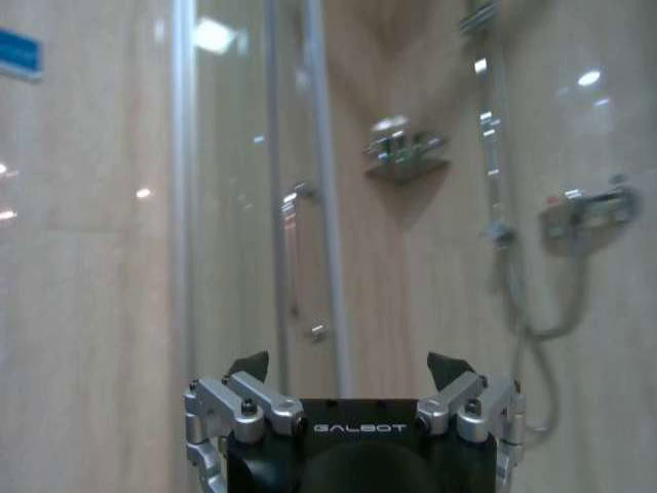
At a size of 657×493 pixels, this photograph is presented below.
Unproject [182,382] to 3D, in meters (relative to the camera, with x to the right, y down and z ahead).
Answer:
(-0.321, 0.212, 0.705)

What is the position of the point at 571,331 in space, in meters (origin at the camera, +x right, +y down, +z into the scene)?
(0.638, 0.164, 0.885)

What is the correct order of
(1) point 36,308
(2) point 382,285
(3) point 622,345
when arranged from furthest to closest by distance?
(2) point 382,285 → (3) point 622,345 → (1) point 36,308

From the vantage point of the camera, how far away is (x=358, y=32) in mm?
1208

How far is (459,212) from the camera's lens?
1.140 m

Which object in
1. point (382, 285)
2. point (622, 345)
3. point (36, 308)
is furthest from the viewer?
point (382, 285)

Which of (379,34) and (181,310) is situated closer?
(181,310)

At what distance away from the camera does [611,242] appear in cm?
83.5

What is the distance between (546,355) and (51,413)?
1.142 meters

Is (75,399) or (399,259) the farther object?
(399,259)

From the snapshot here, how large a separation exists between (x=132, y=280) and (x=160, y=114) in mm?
289

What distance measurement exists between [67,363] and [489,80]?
4.073 ft

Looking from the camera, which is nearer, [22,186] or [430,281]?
[22,186]

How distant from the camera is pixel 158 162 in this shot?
738 mm

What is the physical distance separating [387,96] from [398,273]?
20.25 inches

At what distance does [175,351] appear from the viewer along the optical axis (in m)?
0.708

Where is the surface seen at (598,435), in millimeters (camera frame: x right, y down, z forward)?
(668, 352, 831)

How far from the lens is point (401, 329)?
1.166 meters

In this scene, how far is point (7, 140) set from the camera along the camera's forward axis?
1.940ft

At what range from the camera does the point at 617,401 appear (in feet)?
2.654

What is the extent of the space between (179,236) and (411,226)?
2.718ft

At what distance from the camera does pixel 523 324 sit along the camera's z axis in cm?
96.9

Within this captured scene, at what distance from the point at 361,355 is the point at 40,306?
0.760 m
